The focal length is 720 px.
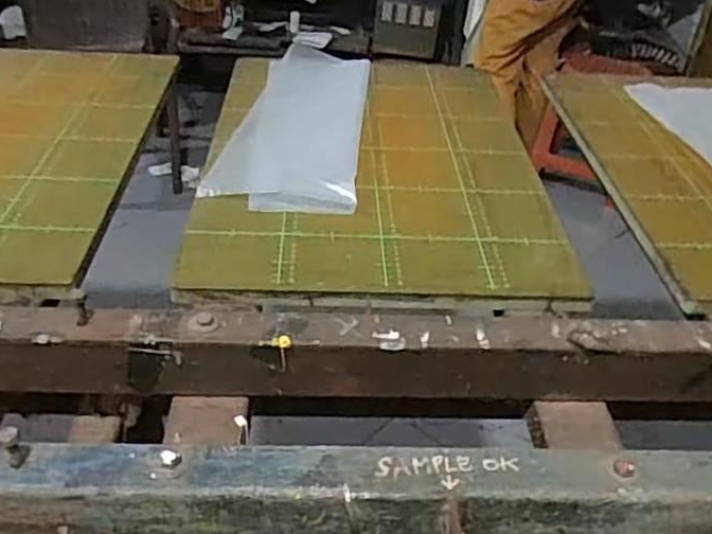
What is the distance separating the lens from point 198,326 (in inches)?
21.52

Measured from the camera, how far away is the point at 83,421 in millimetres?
597

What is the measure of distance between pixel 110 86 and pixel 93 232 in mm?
376

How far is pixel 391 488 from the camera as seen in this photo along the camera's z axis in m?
0.438

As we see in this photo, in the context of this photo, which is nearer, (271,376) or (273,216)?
(271,376)

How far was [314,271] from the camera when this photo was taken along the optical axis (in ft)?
2.234

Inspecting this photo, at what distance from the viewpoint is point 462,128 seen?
0.961 meters

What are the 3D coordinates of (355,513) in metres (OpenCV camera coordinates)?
(0.000, 0.150, 0.437)

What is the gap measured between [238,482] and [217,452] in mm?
27

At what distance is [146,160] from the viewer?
268.8cm

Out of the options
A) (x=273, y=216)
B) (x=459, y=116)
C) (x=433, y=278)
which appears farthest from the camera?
(x=459, y=116)

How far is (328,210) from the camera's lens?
2.515 feet

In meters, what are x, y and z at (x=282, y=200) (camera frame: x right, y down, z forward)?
(-0.079, -0.071, 0.771)

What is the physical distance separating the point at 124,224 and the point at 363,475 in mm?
1955

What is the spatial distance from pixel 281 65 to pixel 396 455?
753mm

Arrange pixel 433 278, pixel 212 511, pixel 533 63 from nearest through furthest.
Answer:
1. pixel 212 511
2. pixel 433 278
3. pixel 533 63

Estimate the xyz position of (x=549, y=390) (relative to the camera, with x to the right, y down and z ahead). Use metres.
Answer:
(0.152, 0.097, 0.562)

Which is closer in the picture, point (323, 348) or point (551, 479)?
point (551, 479)

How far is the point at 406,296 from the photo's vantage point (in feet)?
2.176

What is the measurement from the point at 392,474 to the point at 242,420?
150 mm

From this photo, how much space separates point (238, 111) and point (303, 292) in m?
0.398

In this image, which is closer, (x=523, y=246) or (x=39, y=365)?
(x=39, y=365)

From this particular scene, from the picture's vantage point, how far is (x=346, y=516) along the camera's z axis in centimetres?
43.8
